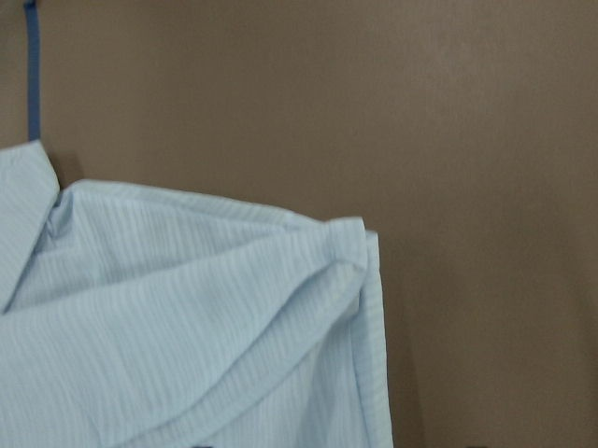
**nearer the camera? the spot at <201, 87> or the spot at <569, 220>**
Of the spot at <201, 87> and the spot at <569, 220>, the one in front from the camera's view is the spot at <569, 220>.

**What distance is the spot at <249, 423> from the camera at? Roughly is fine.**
Along the camera's viewing axis, the spot at <249, 423> is 0.24 meters out.

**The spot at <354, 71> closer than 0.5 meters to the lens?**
Yes.

